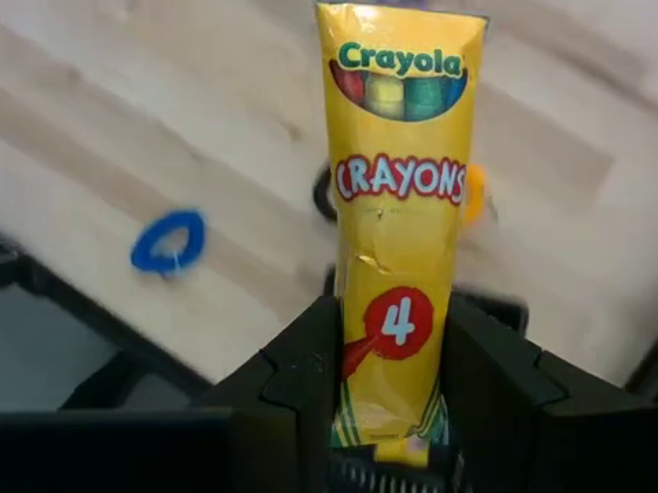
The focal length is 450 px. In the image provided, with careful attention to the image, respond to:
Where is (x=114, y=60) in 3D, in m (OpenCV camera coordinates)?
(-0.159, -0.138, 0.338)

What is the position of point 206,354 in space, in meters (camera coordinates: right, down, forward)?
(-0.092, 0.081, 0.343)

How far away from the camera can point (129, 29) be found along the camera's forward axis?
33.4 cm

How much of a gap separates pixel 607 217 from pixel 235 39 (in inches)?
11.17

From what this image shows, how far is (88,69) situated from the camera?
1.124ft

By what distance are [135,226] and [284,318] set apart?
134 mm

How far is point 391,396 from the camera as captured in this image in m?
0.10

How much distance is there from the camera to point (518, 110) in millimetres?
288

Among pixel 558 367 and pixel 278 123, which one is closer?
pixel 558 367

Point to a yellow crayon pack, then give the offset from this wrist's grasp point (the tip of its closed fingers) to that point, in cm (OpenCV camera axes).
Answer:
(399, 206), offset (-0.2, -2.6, -1.7)

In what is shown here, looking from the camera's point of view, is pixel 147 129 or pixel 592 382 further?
pixel 147 129

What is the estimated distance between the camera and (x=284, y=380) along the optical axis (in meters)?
0.07

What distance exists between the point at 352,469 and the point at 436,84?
27.6cm

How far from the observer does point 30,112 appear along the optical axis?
354 mm

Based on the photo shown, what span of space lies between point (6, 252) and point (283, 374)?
0.36 m

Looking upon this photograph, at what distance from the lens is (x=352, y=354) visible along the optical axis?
9.4 cm

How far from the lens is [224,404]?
0.06m

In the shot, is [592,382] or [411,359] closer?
[592,382]
